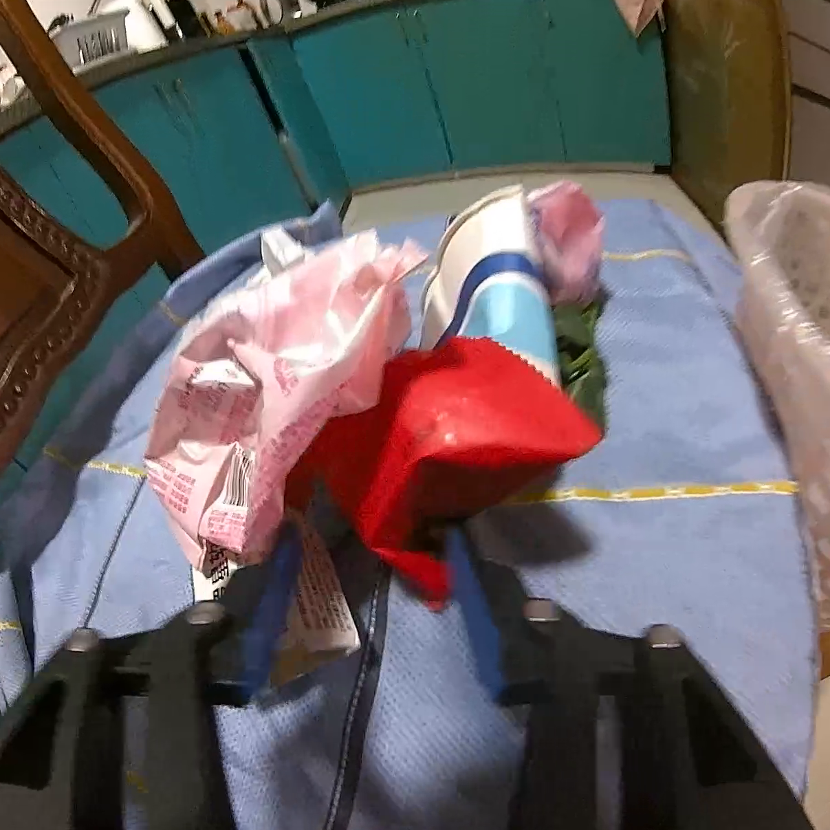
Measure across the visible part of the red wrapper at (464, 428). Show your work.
Physical span: about 6.6 cm
Opposite edges: (360, 537), (527, 364)
Span in pixels = sqrt((527 - 360)^2 + (537 - 364)^2) = 240 px
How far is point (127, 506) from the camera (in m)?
0.219
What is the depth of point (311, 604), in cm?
12.3
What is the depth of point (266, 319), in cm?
10.6
